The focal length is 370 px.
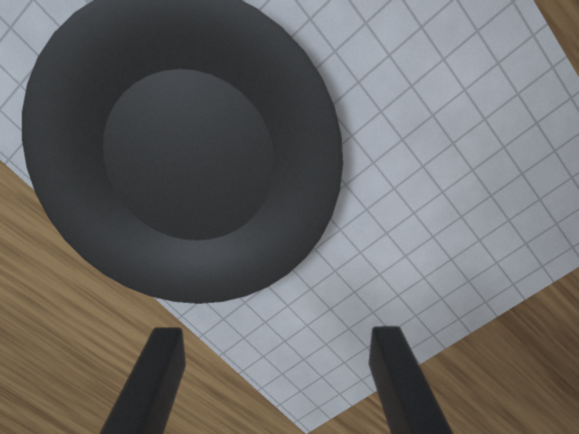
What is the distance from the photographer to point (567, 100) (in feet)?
0.69

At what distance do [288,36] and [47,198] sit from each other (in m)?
0.17

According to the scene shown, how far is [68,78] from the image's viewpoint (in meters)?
0.20

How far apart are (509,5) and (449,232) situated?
128mm

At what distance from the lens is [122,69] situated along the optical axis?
0.666 feet

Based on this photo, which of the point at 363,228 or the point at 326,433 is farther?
the point at 326,433

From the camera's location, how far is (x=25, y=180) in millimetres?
234

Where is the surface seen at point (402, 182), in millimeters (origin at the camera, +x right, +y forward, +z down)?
(68, 227, -21)

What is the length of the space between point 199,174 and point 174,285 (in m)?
0.07

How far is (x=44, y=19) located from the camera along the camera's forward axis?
0.20m

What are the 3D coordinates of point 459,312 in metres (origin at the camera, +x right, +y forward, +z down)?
(0.116, 0.257, 0.065)

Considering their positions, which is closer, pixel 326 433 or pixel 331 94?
pixel 331 94

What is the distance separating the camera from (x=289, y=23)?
20.0 centimetres

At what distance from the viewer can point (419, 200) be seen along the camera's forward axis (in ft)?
0.76

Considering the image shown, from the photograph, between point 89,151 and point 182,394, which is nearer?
point 89,151

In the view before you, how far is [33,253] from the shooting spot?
0.25m
